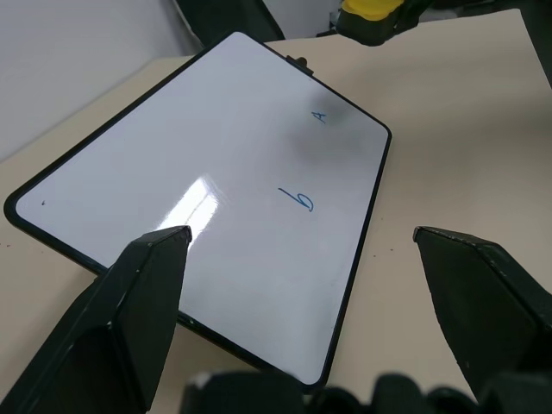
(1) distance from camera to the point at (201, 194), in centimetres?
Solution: Its depth is about 23.1 cm.
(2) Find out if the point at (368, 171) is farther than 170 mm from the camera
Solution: Yep.
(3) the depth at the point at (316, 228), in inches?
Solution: The point at (316, 228) sits about 10.0 in away.
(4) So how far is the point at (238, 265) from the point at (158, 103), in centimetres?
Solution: The distance is about 14.0 cm.
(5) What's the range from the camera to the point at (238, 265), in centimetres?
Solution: I'd say 21.5 cm.
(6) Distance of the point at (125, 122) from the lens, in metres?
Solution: It's 0.235 m away.
